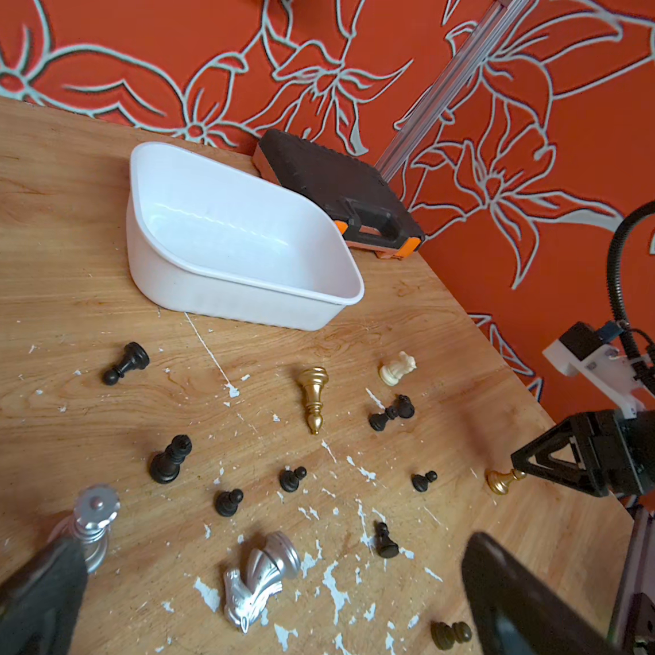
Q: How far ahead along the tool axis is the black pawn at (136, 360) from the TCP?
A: 18.2 centimetres
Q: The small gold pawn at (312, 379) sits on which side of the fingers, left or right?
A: Right
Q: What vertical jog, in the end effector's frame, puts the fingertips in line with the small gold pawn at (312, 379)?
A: Down 10.9 centimetres
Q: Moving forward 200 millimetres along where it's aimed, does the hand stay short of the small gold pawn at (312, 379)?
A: Yes
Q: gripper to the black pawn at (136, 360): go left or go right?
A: Left
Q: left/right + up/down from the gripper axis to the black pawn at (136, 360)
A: Left 9.9 centimetres / down 5.6 centimetres
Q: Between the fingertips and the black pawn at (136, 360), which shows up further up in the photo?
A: The black pawn at (136, 360)
